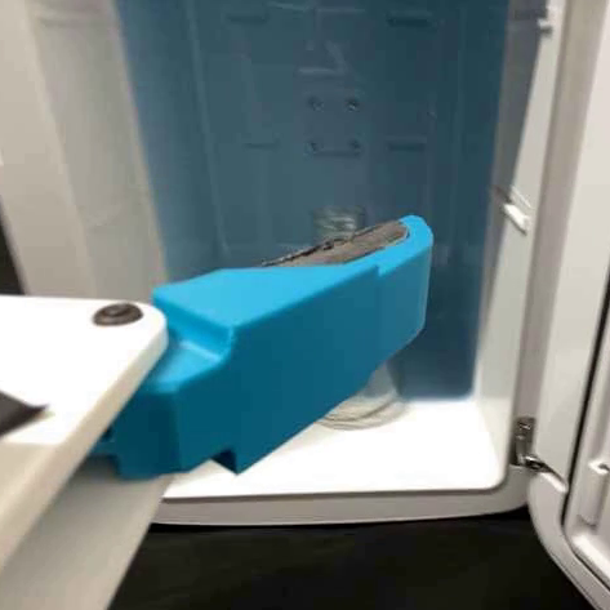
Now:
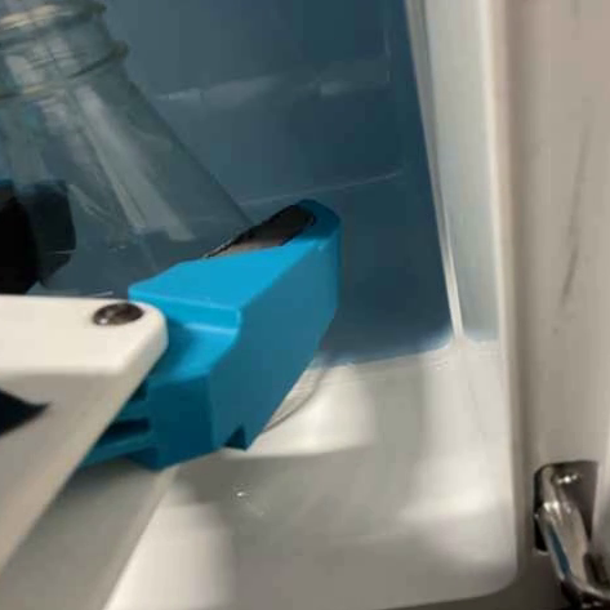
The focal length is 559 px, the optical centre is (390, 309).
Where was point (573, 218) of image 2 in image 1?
[537, 333]
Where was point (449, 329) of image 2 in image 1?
[470, 393]
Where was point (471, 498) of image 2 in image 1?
[480, 457]
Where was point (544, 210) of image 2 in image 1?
[531, 330]
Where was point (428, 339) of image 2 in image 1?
[459, 397]
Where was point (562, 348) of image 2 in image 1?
[530, 370]
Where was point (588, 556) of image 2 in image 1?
[530, 453]
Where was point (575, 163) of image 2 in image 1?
[539, 320]
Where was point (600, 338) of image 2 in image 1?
[541, 367]
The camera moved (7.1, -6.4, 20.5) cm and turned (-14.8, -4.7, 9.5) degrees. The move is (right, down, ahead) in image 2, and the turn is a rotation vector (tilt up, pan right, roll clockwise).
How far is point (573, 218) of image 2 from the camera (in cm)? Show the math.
In image 1: (537, 333)
Lens distortion: small
Without the rotation = (537, 333) rotated by (14.8, 4.7, -9.5) degrees = (582, 156)
Parallax in y = 156 − 218 = -62 px
Pixels from centre = 156 − 309 = -153 px
Depth = (focal length × move down − pixels from centre × move ahead) / parallax = (559 × (-6.4) − (-153) × 20.5) / (-62) = (-3577.6 − (-3136.5)) / (-62) = -441.1 / (-62) = 7.1 cm
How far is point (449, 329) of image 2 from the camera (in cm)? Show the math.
In image 1: (470, 393)
Lens distortion: small
Without the rotation = (470, 393) rotated by (14.8, 4.7, -9.5) degrees = (518, 230)
Parallax in y = 230 − 329 = -99 px
Pixels from centre = 230 − 309 = -79 px
Depth = (focal length × move down − pixels from centre × move ahead) / parallax = (559 × (-6.4) − (-79) × 20.5) / (-99) = (-3577.6 − (-1619.5)) / (-99) = -1958.1 / (-99) = 19.8 cm
